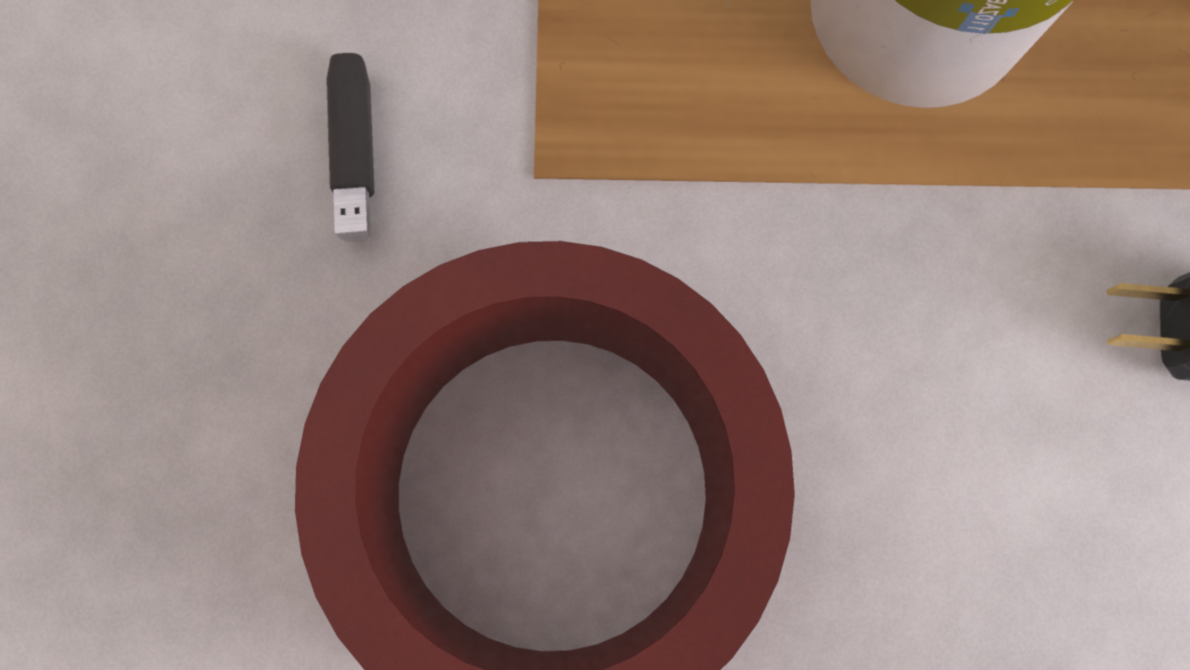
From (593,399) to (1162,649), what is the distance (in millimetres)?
151

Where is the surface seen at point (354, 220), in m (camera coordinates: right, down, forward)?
(-0.060, -0.029, 0.248)

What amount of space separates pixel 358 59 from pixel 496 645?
15.1 centimetres

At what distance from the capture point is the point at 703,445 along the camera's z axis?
23.8 cm

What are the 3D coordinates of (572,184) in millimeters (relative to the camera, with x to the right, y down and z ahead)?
(-6, -40, 261)

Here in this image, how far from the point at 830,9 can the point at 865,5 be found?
0.02 meters

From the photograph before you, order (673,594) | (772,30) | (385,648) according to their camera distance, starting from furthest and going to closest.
1. (772,30)
2. (673,594)
3. (385,648)

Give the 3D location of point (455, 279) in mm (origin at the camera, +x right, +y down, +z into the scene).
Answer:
(-29, -12, 206)

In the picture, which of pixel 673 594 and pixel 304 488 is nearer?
pixel 304 488

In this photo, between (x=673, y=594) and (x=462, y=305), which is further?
(x=673, y=594)

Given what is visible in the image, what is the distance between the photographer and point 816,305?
0.26 meters

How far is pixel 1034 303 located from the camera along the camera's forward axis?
25.6cm

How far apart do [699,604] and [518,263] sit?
0.256ft

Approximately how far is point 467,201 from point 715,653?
131 millimetres

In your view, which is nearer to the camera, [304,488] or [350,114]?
[304,488]

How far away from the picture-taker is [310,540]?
195 mm

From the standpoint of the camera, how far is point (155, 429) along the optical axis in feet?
0.81

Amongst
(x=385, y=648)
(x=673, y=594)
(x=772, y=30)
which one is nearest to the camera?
(x=385, y=648)

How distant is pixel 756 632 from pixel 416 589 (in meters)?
0.08

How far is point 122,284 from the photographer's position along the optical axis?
0.833 ft

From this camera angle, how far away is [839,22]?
9.97 inches

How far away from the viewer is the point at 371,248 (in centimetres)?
25.7

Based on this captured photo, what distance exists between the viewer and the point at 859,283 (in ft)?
0.84
